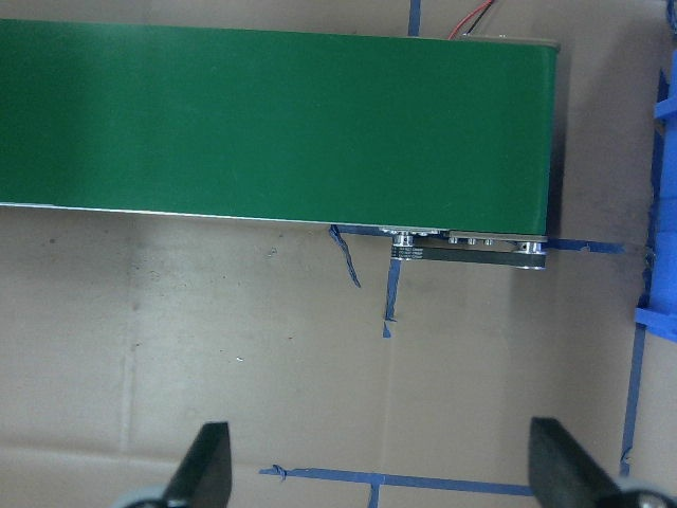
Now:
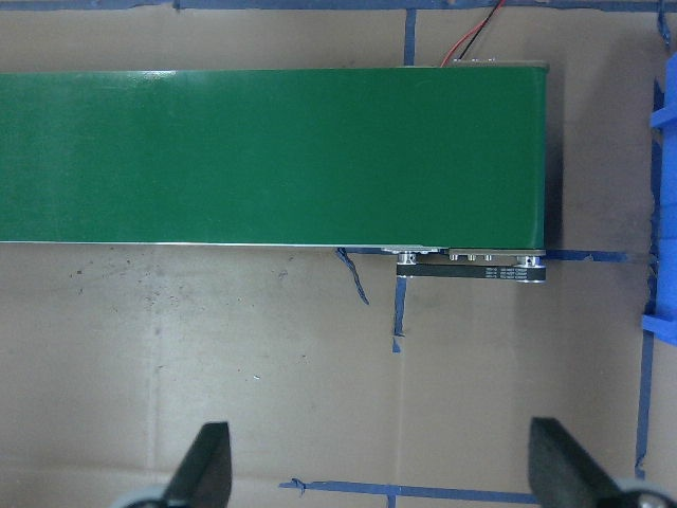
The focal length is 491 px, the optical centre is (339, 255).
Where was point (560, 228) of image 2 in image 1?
[558, 216]
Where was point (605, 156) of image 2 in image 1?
[608, 144]
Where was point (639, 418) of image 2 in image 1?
[627, 411]
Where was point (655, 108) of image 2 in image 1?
[659, 99]
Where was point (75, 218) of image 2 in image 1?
[51, 180]
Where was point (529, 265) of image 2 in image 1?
[530, 251]
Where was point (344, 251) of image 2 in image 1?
[337, 230]
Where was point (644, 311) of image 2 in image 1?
[638, 304]
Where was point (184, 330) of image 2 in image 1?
[164, 307]
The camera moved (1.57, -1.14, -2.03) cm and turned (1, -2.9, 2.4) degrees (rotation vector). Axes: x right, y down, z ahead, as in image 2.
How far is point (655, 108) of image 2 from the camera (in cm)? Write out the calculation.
Same point in image 1: (659, 99)
Lens distortion: small
Corrected for the turn = (659, 99) rotated by (-1, 2.9, -2.4) degrees = (687, 89)
Shift in x = 687 - 655 = 32 px
Pixels from centre = 687 - 339 = 348 px
Depth = (focal length · move right - pixels from centre · move ahead) / shift = (491 · 1.57 - 348 · (-2.03)) / 32 = (770.87 - (-706.44)) / 32 = 1477.31 / 32 = 46.2 cm
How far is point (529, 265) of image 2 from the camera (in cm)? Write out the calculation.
Same point in image 1: (530, 251)
Lens distortion: small
Corrected for the turn = (530, 251) rotated by (-1, 2.9, -2.4) degrees = (559, 251)
Shift in x = 559 - 529 = 30 px
Pixels from centre = 559 - 339 = 220 px
Depth = (focal length · move right - pixels from centre · move ahead) / shift = (491 · 1.57 - 220 · (-2.03)) / 30 = (770.87 - (-446.6)) / 30 = 1217.47 / 30 = 40.6 cm
